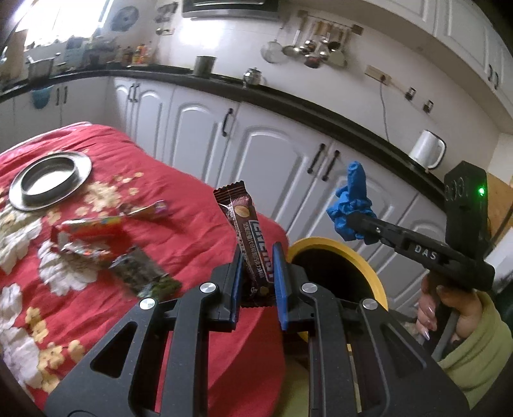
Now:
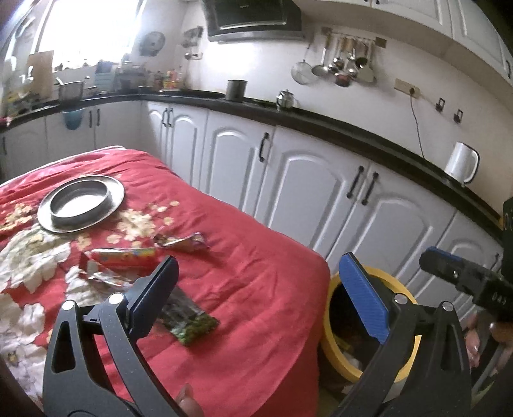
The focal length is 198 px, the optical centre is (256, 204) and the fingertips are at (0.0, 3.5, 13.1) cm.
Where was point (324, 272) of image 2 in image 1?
[282, 240]
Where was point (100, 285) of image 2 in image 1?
[71, 257]
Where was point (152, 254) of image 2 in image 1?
[118, 222]
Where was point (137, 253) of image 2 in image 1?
[104, 221]
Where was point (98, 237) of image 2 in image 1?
[68, 211]
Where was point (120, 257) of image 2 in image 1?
[89, 227]
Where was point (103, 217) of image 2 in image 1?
[71, 191]
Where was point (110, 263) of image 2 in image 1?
[79, 233]
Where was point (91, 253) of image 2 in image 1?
[62, 226]
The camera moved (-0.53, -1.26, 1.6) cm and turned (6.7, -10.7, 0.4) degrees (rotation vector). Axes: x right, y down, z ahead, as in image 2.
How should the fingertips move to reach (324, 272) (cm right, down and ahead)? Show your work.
Match in image 1: (282, 240)
Lens distortion: small
Without the rotation = (282, 240) rotated by (-6.7, 10.7, -0.4) degrees = (323, 266)
Disparity in y = 266 - 272 = -6 px, too small to triangulate
Depth by eye ~ 29.9 cm
Right of the camera ~ 11.2 cm
Down from the camera ~ 11.3 cm
From the fingertips = (right, down, depth) - fingertips = (11.2, 11.3, 29.9) - (0.0, 3.5, 13.1) = (11.2, 7.8, 16.8) cm
Between the fingers? no
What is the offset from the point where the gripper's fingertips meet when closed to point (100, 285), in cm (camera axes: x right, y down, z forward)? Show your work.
Match in image 1: (71, 257)
Lens distortion: too large to triangulate
Depth by eye ~ 16.4 cm
Right of the camera ~ -18.4 cm
Down from the camera ~ 9.7 cm
From the fingertips = (right, down, depth) - fingertips = (-18.4, 9.7, 16.4) - (0.0, 3.5, 13.1) = (-18.4, 6.2, 3.3) cm
Between the fingers? no
